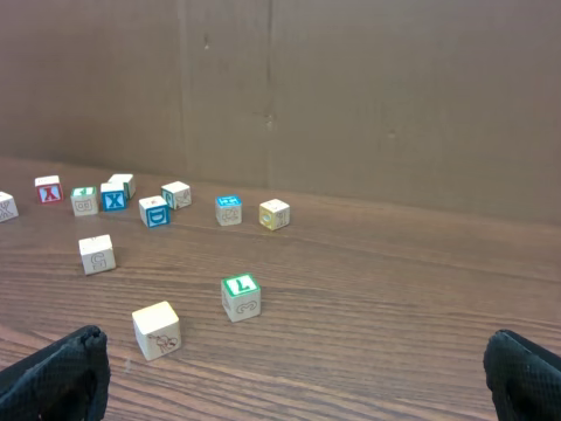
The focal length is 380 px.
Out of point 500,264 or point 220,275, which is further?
point 500,264

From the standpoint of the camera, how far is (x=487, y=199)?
57.0cm

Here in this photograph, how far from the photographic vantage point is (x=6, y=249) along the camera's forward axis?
46.2cm

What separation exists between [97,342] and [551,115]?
0.608 metres

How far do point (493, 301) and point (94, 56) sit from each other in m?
0.683

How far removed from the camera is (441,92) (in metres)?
0.523

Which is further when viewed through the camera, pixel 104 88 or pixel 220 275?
pixel 104 88

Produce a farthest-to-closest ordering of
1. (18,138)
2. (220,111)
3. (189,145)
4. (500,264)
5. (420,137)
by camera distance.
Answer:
(18,138) → (189,145) → (220,111) → (420,137) → (500,264)

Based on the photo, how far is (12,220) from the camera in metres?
0.525

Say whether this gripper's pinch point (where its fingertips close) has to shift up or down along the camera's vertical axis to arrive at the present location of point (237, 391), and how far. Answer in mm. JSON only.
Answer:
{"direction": "down", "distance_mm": 106}

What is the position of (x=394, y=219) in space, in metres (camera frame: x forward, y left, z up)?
(0.565, -0.174, -0.013)

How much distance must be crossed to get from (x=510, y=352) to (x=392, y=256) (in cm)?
40.0

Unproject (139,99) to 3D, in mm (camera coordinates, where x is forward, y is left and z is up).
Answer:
(647, 233, 184)

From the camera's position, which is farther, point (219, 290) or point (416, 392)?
point (219, 290)

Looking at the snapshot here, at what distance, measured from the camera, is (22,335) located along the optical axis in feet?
1.127

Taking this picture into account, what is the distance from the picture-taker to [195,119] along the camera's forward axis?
634 mm

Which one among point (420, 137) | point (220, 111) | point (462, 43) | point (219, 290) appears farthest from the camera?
point (220, 111)

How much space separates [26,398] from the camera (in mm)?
70

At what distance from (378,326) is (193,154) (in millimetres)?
441

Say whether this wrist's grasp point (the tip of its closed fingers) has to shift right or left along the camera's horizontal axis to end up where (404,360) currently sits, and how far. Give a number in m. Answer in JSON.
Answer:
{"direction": "right", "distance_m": 0.103}

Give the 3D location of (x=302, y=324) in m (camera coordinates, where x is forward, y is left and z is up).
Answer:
(0.361, -0.021, -0.109)

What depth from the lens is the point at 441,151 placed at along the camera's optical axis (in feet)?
1.827

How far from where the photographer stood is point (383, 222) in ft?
1.812

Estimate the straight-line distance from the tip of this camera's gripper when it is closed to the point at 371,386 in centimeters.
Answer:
24.1

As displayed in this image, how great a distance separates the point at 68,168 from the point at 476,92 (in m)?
0.688

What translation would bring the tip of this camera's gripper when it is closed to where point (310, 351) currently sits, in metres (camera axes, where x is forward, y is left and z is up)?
(0.237, -0.021, -0.089)

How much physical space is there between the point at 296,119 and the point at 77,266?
0.358 meters
